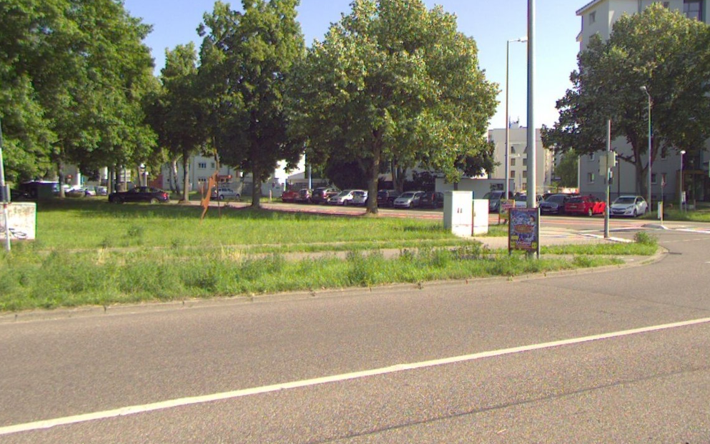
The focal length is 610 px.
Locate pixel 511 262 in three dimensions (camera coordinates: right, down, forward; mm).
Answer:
(3057, 749, 12116)

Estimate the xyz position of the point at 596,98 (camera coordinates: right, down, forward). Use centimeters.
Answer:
(2153, -1067, 5464)

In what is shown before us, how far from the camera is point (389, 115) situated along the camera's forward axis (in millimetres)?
27554

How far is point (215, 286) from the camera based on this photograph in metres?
8.84

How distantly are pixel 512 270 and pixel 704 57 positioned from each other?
2125 inches

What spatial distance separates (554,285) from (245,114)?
30.0 meters

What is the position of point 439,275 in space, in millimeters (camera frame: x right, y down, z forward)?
(1461, 891, 10773)

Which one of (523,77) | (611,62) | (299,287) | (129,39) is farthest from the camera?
(611,62)

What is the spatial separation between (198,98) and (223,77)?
8384 mm

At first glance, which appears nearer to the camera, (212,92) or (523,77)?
(523,77)

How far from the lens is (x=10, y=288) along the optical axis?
8.36m

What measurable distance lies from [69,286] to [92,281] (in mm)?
315

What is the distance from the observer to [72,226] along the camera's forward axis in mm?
19918

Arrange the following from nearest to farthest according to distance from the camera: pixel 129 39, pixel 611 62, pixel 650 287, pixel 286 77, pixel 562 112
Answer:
pixel 650 287 → pixel 286 77 → pixel 129 39 → pixel 611 62 → pixel 562 112

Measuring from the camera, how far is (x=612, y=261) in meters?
13.7

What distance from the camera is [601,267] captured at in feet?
41.2

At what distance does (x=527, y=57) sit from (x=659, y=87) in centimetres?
4373

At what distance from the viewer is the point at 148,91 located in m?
45.7

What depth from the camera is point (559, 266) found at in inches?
491

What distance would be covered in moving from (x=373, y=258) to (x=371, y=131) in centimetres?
2296

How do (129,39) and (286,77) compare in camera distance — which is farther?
(129,39)

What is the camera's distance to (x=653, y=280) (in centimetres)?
1077

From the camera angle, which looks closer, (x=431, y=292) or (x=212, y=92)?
(x=431, y=292)
